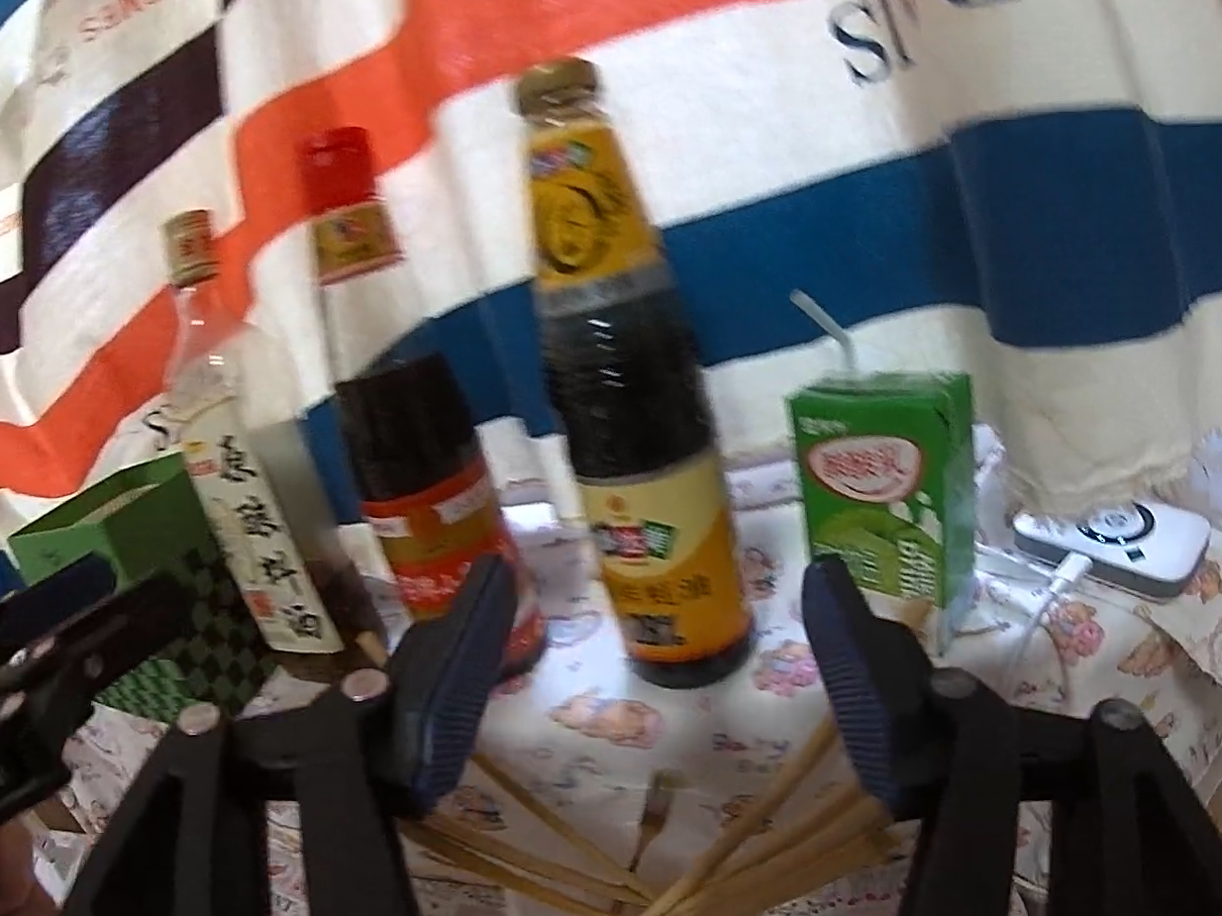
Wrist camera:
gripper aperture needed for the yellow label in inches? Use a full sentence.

The yellow label is roughly 2.0 inches across.

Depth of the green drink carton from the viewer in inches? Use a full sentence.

The green drink carton is at a depth of 8.3 inches.

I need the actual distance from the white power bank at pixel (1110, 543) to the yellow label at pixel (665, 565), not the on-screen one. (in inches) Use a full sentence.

The actual distance between the white power bank and the yellow label is close to 7.8 inches.

